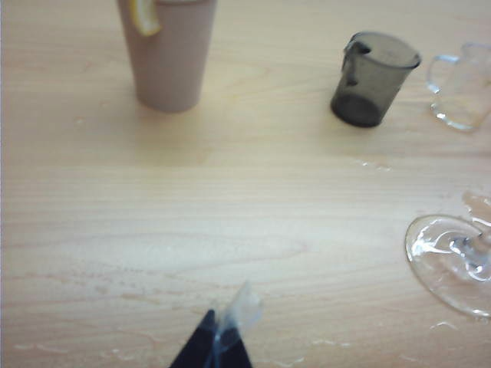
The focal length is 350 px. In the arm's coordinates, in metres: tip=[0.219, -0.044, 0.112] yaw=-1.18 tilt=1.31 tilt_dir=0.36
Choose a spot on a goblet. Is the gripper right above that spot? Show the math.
Goblet: at (453, 260)
Where the gripper would land: below the picture
Gap right in the picture ≈ 0.154 m
Gap up in the picture ≈ 0.095 m
Picture right, in the arm's axes = (cos(yaw), sin(yaw)) = (cos(-1.18), sin(-1.18)) = (0.381, -0.925)
Picture up, in the arm's axes = (-sin(yaw), cos(yaw)) = (0.925, 0.381)
Move = gap right × picture right + gap up × picture up = 0.154 × (0.381, -0.925) + 0.095 × (0.925, 0.381) = (0.147, -0.106) m
Target = tip + move = (0.219, -0.044) + (0.147, -0.106) = (0.366, -0.150) m
Length of the move = √(0.147² + (-0.106)²) = 0.181 m
Lined up (within 0.02 m)? 0.181 ≥ 0.02, so no
